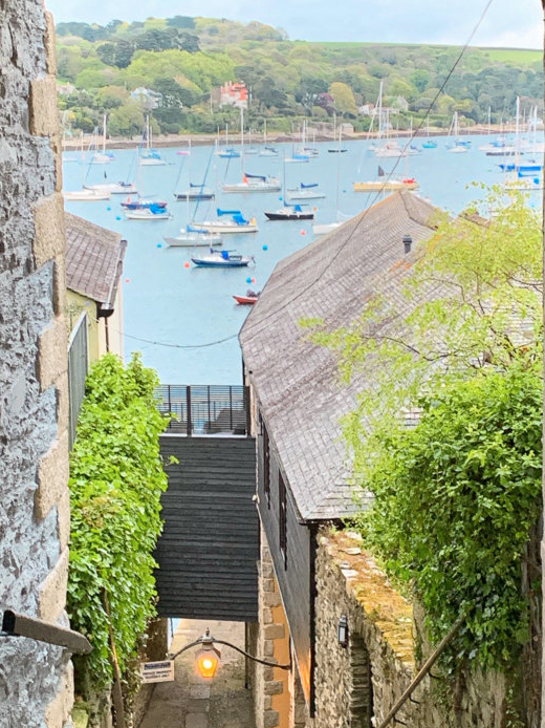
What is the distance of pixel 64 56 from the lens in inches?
1828

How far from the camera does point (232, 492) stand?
19761mm

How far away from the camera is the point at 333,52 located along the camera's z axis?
41.9 m

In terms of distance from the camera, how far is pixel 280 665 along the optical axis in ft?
52.9

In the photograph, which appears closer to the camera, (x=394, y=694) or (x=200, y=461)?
(x=394, y=694)

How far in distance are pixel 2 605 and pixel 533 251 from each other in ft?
23.3

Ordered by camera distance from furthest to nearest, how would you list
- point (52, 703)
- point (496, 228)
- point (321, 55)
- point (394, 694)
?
point (321, 55)
point (496, 228)
point (394, 694)
point (52, 703)

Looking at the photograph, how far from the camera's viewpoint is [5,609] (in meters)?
4.29

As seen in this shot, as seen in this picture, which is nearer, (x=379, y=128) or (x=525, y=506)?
(x=525, y=506)

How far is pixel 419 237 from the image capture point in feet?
59.7

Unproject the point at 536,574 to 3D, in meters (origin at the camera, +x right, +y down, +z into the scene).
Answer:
(1.42, 1.13, 6.23)

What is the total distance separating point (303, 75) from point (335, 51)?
1447 millimetres

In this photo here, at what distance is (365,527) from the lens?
8895 millimetres

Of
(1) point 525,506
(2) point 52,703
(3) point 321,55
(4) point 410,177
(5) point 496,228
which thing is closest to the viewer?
(2) point 52,703

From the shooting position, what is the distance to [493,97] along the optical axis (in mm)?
24306

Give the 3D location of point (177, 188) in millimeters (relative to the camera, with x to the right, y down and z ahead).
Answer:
(-5037, -9330, 61655)

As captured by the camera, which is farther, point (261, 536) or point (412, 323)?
point (261, 536)

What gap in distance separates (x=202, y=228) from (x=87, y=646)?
53860 mm

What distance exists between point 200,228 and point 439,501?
172ft

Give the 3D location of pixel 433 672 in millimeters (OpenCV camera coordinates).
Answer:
(997, 1910, 7220)

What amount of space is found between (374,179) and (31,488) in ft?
145

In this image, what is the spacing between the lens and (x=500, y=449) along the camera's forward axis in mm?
6377

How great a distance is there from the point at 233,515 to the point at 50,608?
14653 mm
